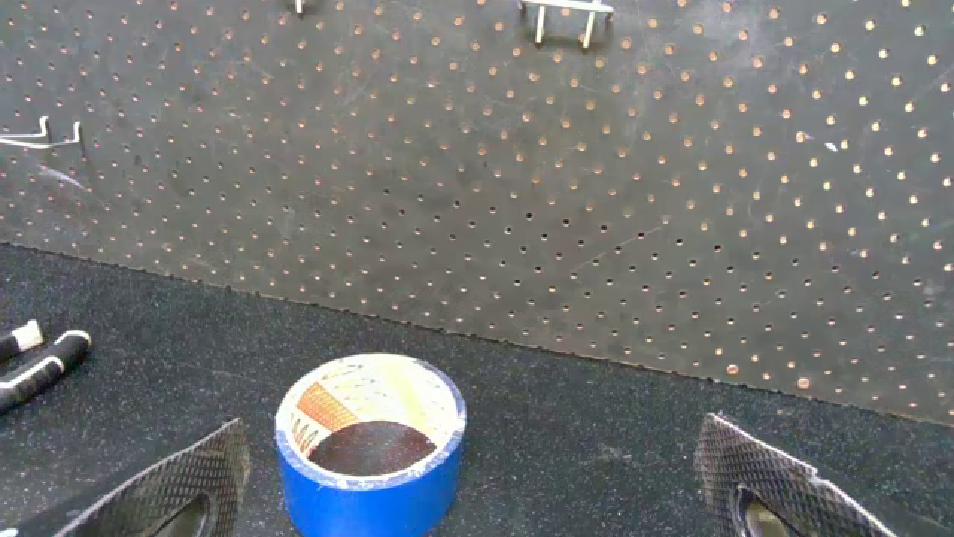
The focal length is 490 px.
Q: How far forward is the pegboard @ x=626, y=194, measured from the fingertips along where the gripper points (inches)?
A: 9.3 in
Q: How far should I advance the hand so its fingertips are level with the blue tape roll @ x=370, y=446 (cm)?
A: 12.3 cm
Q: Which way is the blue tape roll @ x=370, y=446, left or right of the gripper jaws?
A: left
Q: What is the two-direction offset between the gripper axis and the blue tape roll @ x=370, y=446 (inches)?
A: 2.4 in to the left; 5.7 in down
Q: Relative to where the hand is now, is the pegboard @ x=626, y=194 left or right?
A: right
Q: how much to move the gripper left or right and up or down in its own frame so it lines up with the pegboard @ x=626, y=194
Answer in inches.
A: 3.8 in to the right; 1.3 in down
